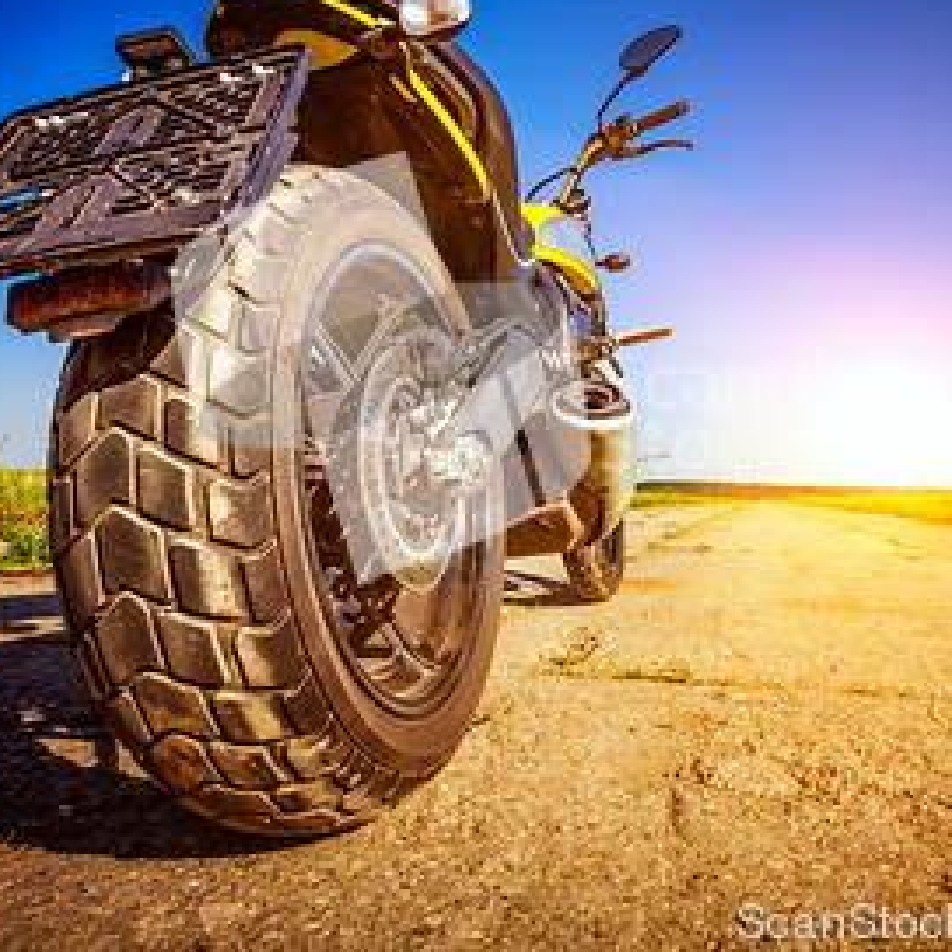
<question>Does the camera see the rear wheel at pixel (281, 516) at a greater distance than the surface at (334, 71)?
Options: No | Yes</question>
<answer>No</answer>
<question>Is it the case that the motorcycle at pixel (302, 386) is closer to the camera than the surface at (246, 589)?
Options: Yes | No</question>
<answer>No</answer>
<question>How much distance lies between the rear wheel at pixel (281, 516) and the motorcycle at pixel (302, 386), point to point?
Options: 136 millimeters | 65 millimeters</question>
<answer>136 millimeters</answer>
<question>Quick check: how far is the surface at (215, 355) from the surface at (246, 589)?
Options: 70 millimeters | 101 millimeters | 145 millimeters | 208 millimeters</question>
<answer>208 millimeters</answer>
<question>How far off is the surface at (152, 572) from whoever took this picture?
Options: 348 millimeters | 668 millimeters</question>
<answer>668 millimeters</answer>
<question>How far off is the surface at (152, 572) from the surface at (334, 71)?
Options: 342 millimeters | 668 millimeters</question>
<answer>668 millimeters</answer>
